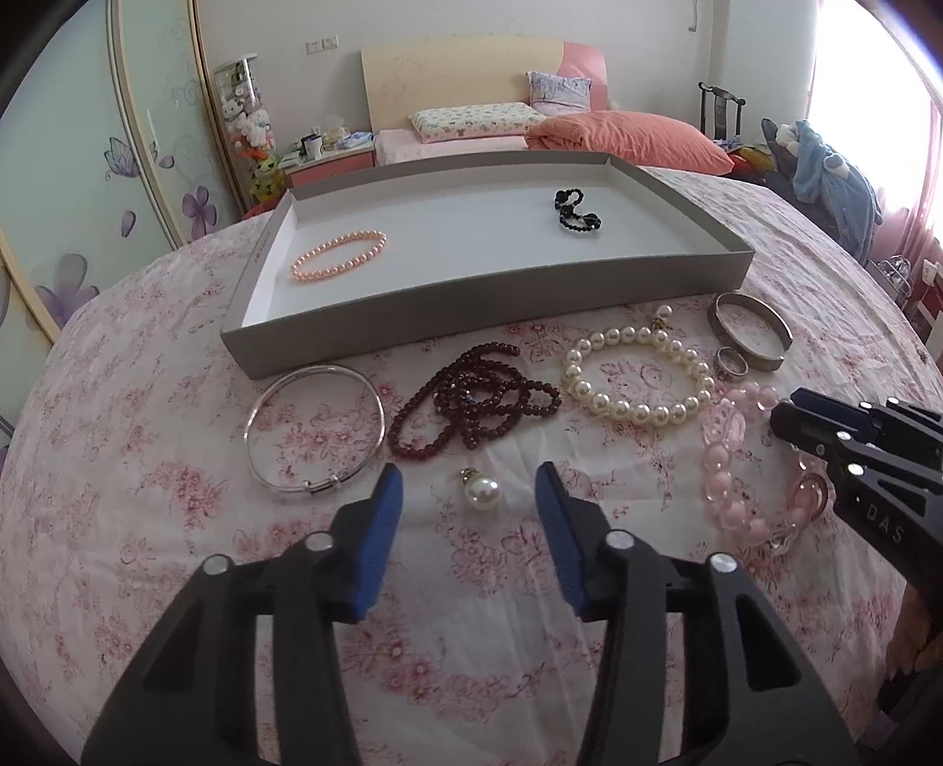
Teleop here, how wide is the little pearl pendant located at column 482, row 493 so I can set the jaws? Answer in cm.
1.3 centimetres
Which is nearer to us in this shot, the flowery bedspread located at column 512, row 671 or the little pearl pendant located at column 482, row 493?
the flowery bedspread
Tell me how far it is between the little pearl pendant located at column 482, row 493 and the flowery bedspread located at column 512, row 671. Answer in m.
0.066 metres
